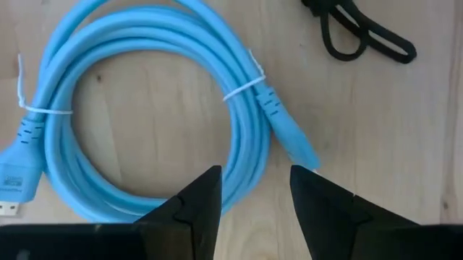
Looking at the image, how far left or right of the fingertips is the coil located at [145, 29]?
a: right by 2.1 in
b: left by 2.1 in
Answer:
b: left by 2.1 in
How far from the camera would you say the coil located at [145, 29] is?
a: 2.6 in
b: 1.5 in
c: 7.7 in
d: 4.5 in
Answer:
d: 4.5 in
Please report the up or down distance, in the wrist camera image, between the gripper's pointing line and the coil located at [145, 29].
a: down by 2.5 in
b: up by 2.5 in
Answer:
b: up by 2.5 in
